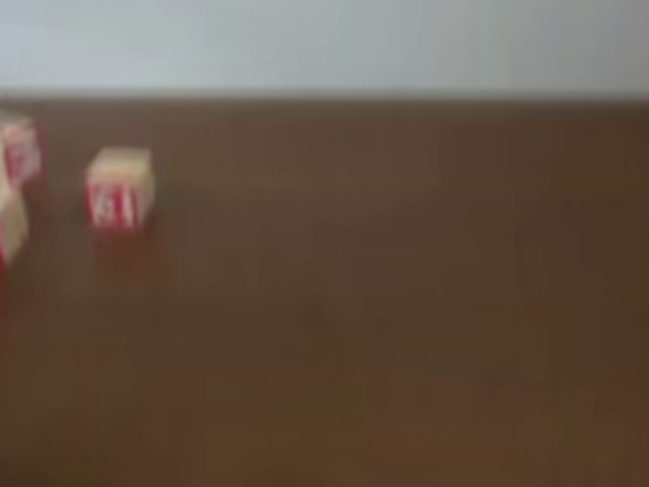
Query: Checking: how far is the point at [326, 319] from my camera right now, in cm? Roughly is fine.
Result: Estimated at 40 centimetres.
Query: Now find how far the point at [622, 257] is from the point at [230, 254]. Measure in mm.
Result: The distance is about 217 millimetres.
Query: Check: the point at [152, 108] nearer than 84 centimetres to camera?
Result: Yep
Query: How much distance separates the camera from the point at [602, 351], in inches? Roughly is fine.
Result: Close to 15 inches.
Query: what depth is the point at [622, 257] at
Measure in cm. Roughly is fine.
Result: Somewhere near 44 centimetres.
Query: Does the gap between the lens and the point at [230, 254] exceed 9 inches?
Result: Yep
